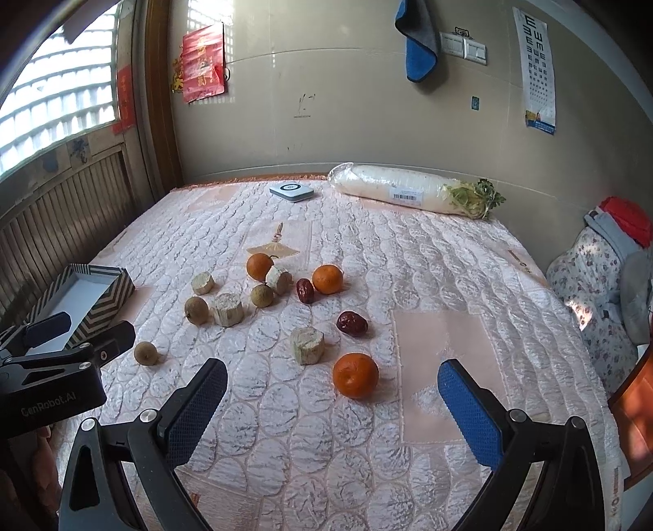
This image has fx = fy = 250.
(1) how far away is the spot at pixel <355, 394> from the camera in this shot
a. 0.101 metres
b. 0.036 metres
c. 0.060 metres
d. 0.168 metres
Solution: d
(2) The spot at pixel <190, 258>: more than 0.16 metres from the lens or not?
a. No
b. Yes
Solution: b
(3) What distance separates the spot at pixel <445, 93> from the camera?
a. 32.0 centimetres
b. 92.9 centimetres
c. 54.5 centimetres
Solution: c
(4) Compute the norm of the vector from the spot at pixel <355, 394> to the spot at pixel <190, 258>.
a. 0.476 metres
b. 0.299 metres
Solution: b
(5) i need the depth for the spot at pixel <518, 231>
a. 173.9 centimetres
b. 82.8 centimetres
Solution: b
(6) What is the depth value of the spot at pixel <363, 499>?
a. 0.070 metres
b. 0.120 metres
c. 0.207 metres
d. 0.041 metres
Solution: b
